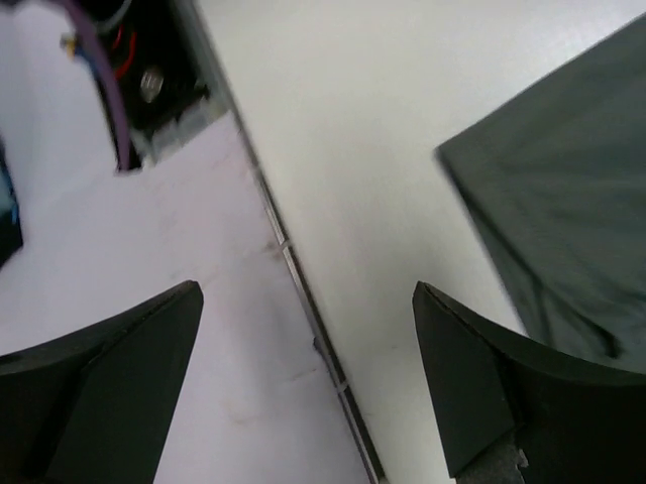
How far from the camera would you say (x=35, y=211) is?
14.23 inches

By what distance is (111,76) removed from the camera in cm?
28.0

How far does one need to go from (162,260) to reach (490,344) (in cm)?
26.0

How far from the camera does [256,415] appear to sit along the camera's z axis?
27.1 cm

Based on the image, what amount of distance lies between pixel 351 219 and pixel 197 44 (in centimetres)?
15.6

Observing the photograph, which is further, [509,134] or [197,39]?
[197,39]

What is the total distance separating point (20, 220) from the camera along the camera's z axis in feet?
1.230

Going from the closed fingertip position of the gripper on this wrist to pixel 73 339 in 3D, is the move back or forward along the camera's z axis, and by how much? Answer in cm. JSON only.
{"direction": "back", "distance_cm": 6.0}

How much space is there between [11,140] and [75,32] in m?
0.153

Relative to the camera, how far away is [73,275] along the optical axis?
0.345m

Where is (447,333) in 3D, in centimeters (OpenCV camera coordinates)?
(3.5, 2.4, 11.2)

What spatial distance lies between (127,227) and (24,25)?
20.5 cm

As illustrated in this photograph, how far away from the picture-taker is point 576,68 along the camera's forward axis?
0.178 m

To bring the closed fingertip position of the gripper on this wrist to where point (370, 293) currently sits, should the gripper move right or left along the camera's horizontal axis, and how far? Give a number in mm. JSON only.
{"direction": "right", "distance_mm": 34}

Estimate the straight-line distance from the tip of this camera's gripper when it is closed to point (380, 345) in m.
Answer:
0.100

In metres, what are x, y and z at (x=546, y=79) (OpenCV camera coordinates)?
(0.105, -0.079, 0.183)

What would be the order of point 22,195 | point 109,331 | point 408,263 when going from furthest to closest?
point 22,195, point 408,263, point 109,331

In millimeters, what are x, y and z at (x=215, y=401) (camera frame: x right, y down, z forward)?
(-78, 112, 285)

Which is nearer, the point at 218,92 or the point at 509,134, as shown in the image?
the point at 509,134

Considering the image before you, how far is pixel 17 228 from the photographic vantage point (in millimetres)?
379

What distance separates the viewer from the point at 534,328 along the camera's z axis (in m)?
0.195

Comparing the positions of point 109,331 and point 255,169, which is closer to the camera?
point 109,331

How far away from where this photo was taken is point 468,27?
195 millimetres

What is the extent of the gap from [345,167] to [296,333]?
0.107 meters

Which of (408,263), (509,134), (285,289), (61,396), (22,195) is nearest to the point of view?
(61,396)

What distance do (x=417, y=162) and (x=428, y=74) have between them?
0.151 ft

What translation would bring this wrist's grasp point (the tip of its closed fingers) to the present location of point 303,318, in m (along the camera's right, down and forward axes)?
(-0.006, 0.027, 0.099)
